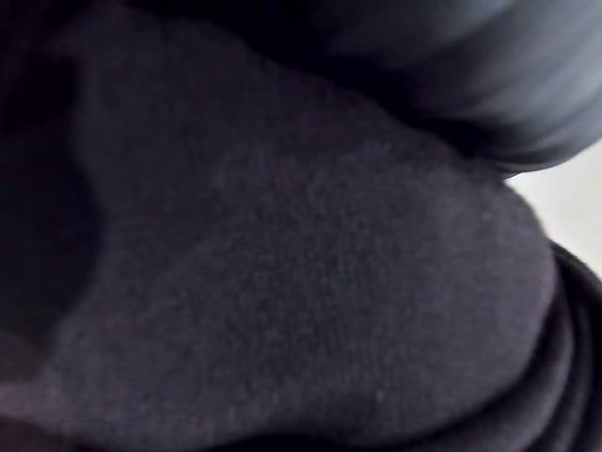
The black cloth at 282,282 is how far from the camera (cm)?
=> 5.7cm
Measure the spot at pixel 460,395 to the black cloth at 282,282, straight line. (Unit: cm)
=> 4.6cm
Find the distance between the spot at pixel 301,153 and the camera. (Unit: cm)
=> 6.2cm
